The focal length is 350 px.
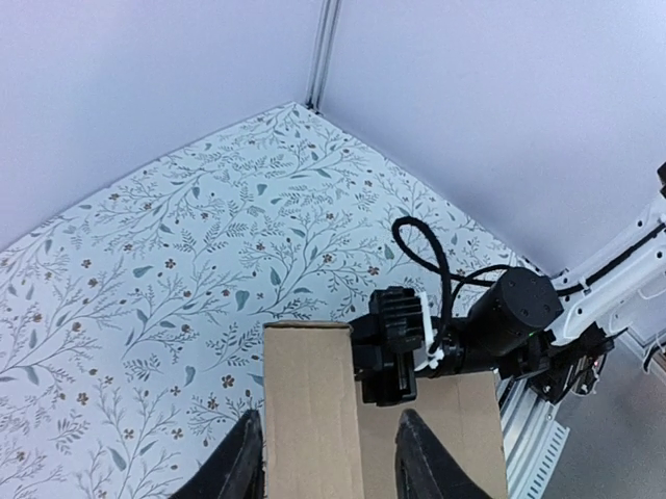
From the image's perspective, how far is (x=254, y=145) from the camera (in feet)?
2.312

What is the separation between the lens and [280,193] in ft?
2.059

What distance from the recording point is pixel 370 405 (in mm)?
311

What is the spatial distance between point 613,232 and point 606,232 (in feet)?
0.051

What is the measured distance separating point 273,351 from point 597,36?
64.6 cm

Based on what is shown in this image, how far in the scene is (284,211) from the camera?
603 millimetres

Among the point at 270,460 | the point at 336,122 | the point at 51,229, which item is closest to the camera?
the point at 270,460

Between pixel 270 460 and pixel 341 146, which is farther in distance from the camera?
pixel 341 146

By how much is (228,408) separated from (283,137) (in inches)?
21.81

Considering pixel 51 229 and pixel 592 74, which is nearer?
pixel 592 74

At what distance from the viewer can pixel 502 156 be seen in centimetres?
63.6

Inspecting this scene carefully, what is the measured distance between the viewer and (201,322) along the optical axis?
0.452m

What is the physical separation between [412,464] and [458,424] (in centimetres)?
29.3

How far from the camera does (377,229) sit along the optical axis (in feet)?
2.030

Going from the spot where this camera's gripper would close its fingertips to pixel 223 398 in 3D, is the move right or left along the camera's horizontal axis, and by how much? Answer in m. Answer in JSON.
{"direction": "left", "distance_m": 0.131}

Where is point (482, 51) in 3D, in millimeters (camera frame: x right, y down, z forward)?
(283, -358, 550)

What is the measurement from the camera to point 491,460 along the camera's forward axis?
0.301 metres

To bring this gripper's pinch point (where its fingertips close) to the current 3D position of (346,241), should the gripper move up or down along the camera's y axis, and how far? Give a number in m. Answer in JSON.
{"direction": "up", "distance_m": 0.057}

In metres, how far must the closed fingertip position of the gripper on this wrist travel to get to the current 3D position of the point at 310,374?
0.136

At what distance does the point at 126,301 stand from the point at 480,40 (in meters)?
0.735

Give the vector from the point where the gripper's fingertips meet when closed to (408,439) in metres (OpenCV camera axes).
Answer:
(0.020, -0.003, -0.013)

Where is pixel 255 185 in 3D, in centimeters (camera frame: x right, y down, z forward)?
(-13.5, -10.7, 63.0)

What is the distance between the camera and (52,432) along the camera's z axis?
0.307m

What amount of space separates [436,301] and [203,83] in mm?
579

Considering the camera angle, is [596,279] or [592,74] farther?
[592,74]

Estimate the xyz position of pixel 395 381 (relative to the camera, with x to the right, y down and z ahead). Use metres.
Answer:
(0.054, 0.111, 0.270)

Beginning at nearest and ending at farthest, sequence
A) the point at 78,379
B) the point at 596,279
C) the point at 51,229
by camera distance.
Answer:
the point at 596,279 → the point at 78,379 → the point at 51,229
